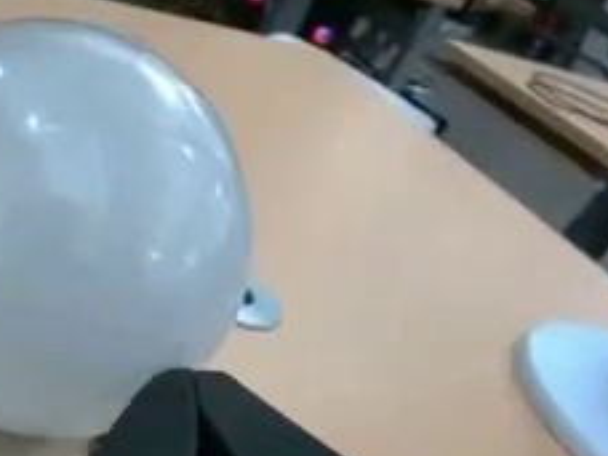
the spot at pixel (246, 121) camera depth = 1.022 m.
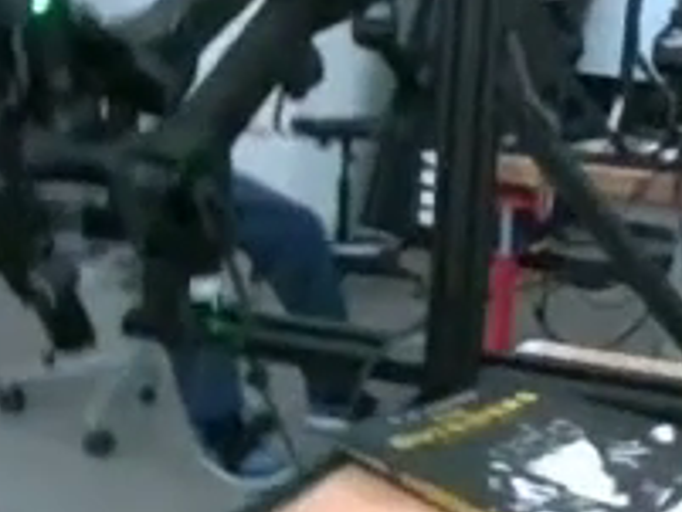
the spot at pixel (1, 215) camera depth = 0.846 m.
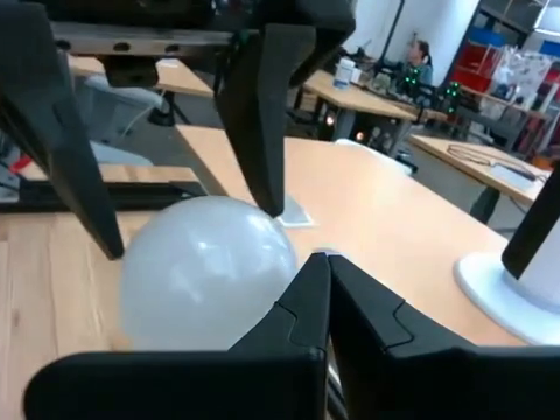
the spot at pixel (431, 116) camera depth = 3.078 m.
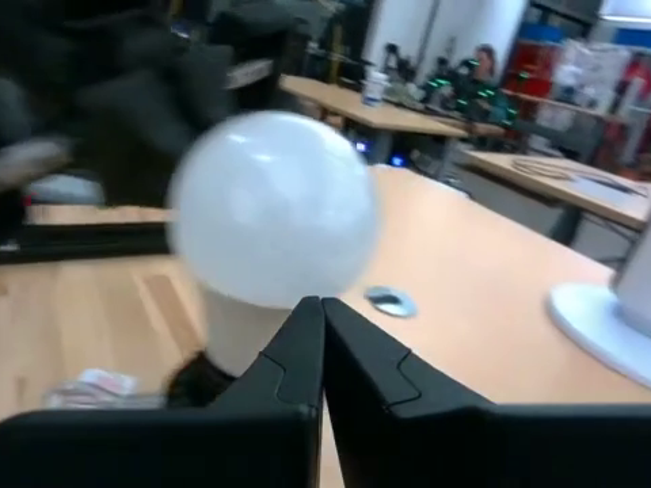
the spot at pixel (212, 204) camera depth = 0.121 m.
